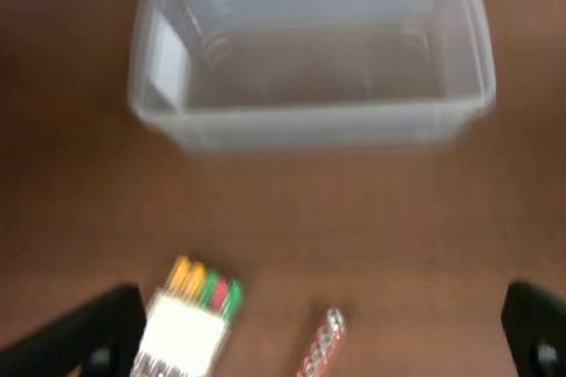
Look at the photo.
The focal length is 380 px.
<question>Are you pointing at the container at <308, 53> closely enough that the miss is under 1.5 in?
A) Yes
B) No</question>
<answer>A</answer>
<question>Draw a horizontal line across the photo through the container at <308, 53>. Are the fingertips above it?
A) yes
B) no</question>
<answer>B</answer>
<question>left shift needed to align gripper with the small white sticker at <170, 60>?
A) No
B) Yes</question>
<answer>B</answer>
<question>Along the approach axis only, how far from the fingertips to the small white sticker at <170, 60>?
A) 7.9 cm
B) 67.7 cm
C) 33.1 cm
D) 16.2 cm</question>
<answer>C</answer>
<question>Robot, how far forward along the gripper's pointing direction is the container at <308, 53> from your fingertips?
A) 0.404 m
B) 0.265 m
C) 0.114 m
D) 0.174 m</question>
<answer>A</answer>
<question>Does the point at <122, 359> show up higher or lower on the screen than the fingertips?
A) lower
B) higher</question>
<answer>A</answer>
